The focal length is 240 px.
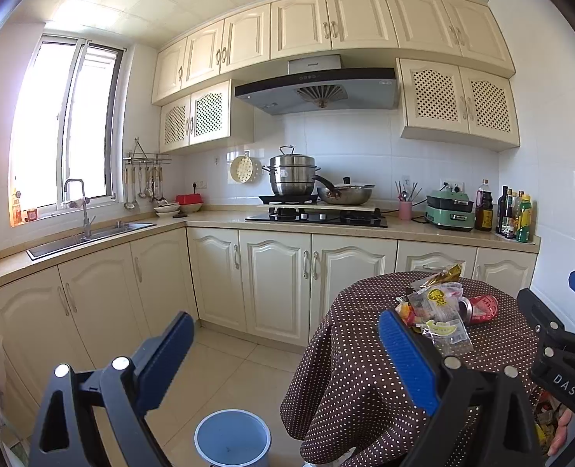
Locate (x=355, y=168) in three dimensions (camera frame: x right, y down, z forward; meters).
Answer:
(0.447, -0.433, 1.492)

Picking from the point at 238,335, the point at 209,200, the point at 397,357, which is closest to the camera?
the point at 397,357

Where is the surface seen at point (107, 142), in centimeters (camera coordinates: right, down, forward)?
(-135.3, -70.9, 133.0)

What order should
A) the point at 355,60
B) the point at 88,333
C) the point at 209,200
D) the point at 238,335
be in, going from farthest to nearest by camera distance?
the point at 209,200
the point at 238,335
the point at 355,60
the point at 88,333

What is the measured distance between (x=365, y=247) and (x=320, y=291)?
0.314 metres

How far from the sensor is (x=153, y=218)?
164.0 cm

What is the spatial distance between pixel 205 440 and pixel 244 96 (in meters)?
1.627

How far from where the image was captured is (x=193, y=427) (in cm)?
72.6

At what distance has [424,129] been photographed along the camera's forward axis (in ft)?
3.439

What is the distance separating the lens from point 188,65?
1.347 m

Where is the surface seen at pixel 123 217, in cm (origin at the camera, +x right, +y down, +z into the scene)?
(-119.5, -13.2, 145.4)

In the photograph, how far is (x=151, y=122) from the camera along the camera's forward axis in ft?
5.221

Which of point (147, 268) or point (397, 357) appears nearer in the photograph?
point (397, 357)

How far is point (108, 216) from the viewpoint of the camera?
132.8 cm

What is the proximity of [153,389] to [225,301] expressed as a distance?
4.663 feet

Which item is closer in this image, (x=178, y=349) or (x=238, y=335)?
(x=178, y=349)

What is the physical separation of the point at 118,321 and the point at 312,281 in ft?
3.348

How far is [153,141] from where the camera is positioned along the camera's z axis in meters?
1.647

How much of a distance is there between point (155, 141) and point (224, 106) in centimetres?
70.9

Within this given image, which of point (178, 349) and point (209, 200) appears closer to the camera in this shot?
point (178, 349)

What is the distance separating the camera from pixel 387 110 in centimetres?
133.9

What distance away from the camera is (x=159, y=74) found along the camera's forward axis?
146.6 centimetres

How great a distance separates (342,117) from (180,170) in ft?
4.721
